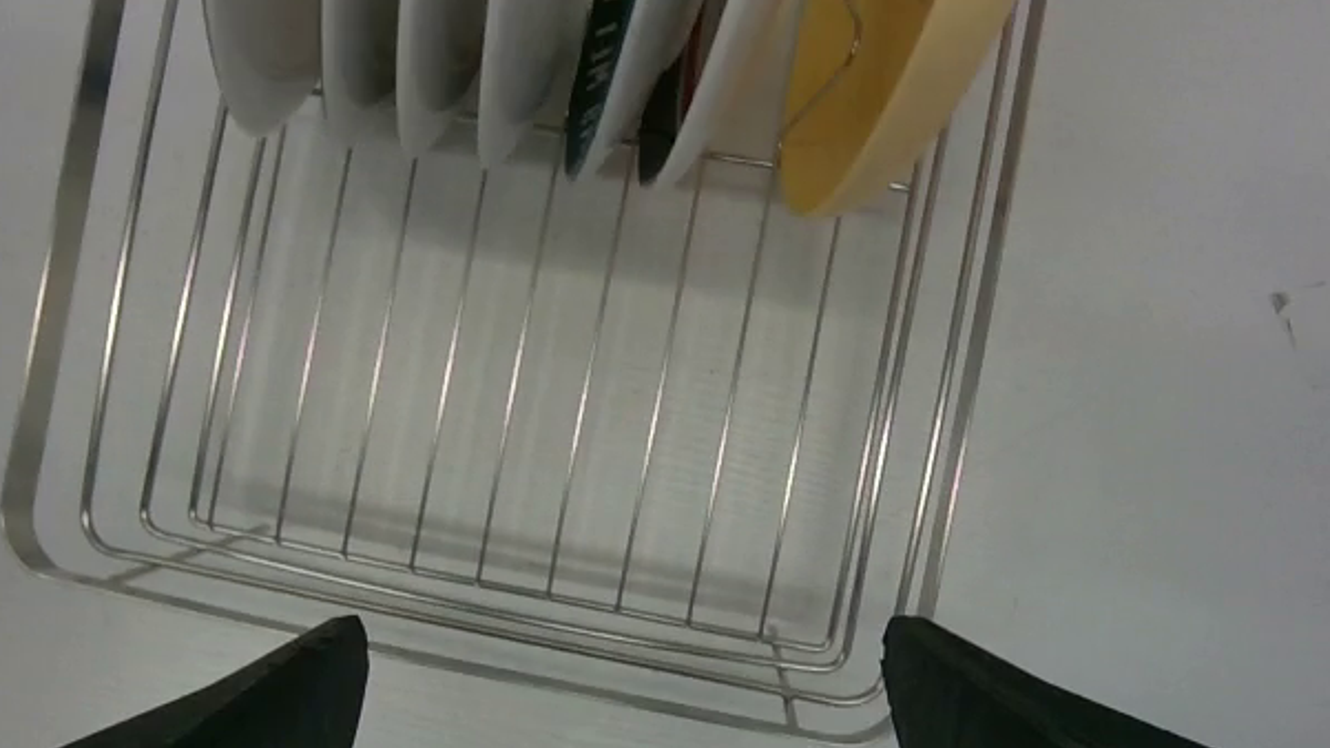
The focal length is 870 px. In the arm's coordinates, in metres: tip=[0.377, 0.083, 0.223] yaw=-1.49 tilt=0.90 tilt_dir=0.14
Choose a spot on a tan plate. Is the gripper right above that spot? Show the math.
Tan plate: at (895, 40)
Going straight down, the gripper lands at: (666, 588)
Error right in the picture ≈ 0.067 m
Error up in the picture ≈ 0.151 m
Picture right, in the arm's axes = (cos(yaw), sin(yaw)) = (cos(-1.49), sin(-1.49)) = (0.081, -0.997)
Picture up, in the arm's axes = (-sin(yaw), cos(yaw)) = (0.997, 0.081)
Move = error right × picture right + error up × picture up = 0.067 × (0.081, -0.997) + 0.151 × (0.997, 0.081) = (0.156, -0.055) m
Goal = tip + move = (0.377, 0.083) + (0.156, -0.055) = (0.533, 0.028) m
Distance to move = √(0.156² + (-0.055)²) = 0.165 m
Lined up (within 0.02 m)? 0.165 ≥ 0.02, so no
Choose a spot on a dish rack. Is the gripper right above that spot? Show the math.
Dish rack: at (614, 439)
Going straight down, the gripper lands at: (666, 588)
Error right in the picture ≈ -0.023 m
Error up in the picture ≈ 0.065 m
Picture right, in the arm's axes = (cos(yaw), sin(yaw)) = (cos(-1.49), sin(-1.49)) = (0.081, -0.997)
Picture up, in the arm's axes = (-sin(yaw), cos(yaw)) = (0.997, 0.081)
Move = error right × picture right + error up × picture up = -0.023 × (0.081, -0.997) + 0.065 × (0.997, 0.081) = (0.063, 0.028) m
Goal = tip + move = (0.377, 0.083) + (0.063, 0.028) = (0.440, 0.111) m
Distance to move = √(0.063² + 0.028²) = 0.069 m
Lined up (within 0.02 m)? 0.069 ≥ 0.02, so no
